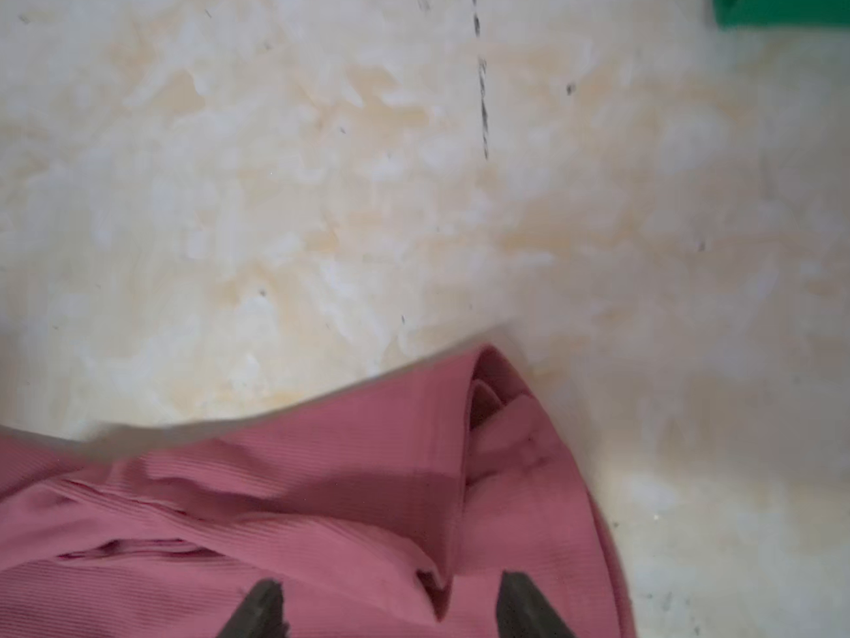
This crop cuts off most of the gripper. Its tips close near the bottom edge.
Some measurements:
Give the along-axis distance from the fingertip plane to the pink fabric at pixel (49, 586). To be level with the pink fabric, the gripper must still advance 0.094 m.
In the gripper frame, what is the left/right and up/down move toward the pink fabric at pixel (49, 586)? Aligning the claw with the pink fabric at pixel (49, 586) in the gripper frame takes 0.174 m to the left and 0.111 m down.
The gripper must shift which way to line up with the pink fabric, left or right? In this image, the pink fabric sits on the gripper's left.
